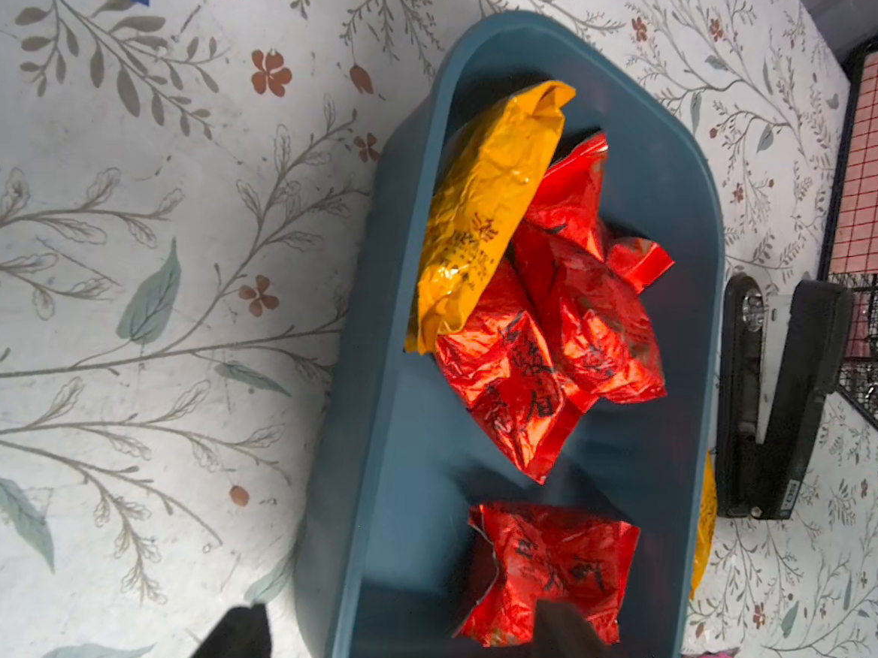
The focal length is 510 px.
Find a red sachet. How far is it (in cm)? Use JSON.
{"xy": [547, 552], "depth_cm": 20.7}
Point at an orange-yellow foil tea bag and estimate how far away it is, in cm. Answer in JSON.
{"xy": [512, 139], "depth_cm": 17.2}
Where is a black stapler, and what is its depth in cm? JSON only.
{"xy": [758, 467], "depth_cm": 33.2}
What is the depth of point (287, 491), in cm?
19.4
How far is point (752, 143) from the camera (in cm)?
37.8
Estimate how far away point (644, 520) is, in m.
0.223
